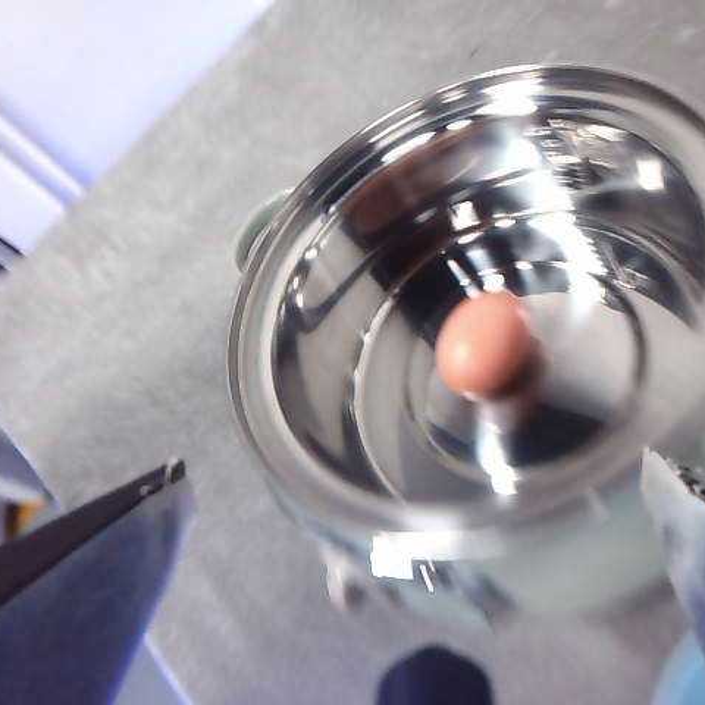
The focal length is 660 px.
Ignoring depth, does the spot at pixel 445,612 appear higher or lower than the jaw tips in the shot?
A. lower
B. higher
A
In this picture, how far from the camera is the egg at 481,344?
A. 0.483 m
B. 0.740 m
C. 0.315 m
C
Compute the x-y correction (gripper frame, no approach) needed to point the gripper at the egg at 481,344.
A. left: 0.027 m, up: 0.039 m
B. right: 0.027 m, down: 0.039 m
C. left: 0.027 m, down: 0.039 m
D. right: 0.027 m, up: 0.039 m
B
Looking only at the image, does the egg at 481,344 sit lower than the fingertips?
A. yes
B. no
B
